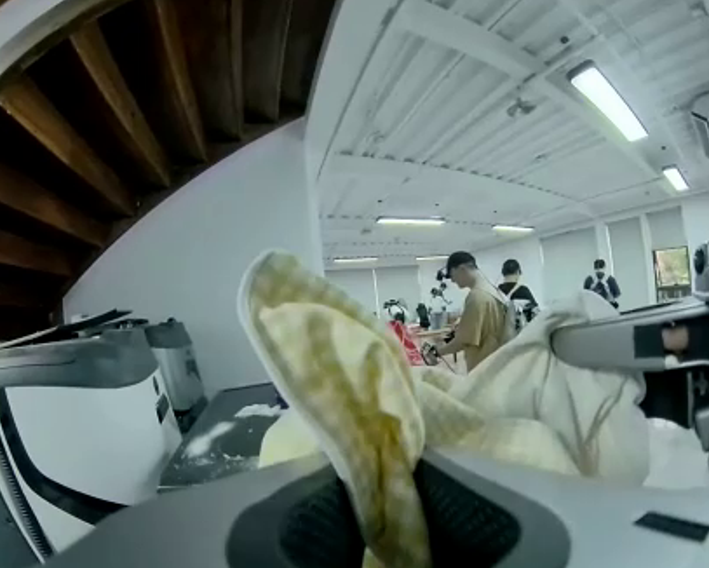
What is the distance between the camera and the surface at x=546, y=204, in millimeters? 3720
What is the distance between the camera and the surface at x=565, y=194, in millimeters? 3363
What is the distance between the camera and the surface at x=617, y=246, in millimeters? 3747
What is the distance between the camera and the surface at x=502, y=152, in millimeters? 2469
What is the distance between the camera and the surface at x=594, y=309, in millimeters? 132
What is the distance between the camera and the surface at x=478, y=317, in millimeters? 1354
